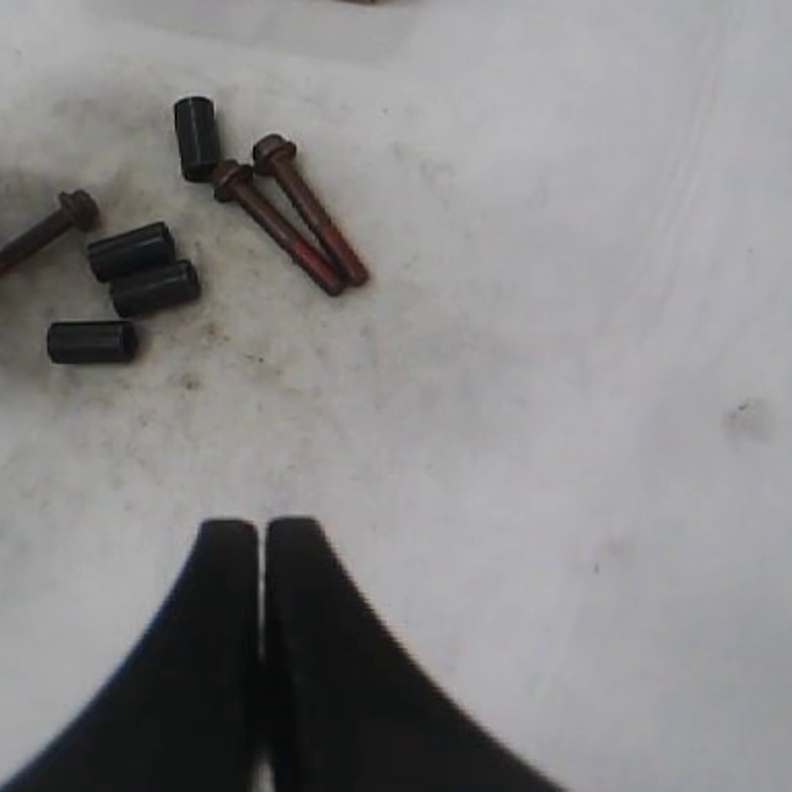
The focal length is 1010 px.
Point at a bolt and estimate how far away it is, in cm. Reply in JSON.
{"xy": [274, 151], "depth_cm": 41.9}
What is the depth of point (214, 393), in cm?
41.0
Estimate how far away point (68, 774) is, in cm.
6.8
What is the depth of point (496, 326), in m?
0.39
